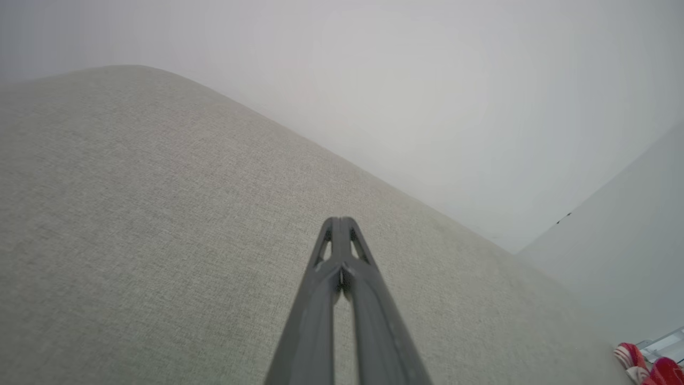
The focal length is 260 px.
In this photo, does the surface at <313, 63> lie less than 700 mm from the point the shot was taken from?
Yes
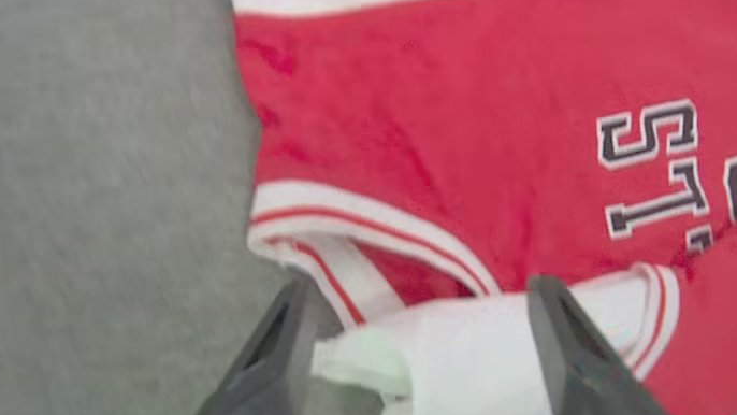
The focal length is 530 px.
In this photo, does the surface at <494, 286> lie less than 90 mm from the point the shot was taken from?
No
